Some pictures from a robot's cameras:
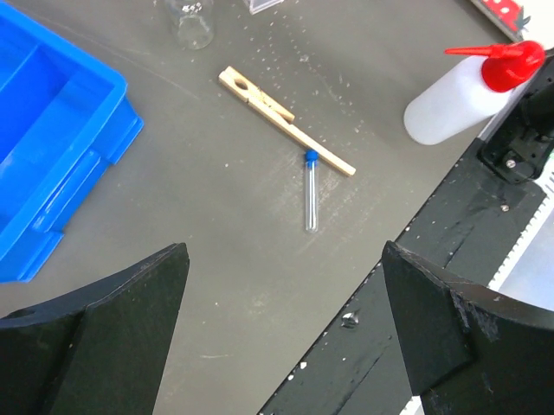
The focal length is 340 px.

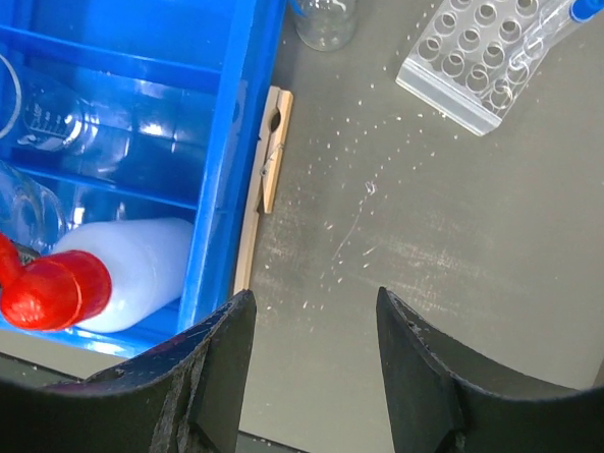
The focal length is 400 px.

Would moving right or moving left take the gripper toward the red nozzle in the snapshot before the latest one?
right
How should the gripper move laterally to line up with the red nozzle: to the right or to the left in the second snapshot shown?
left
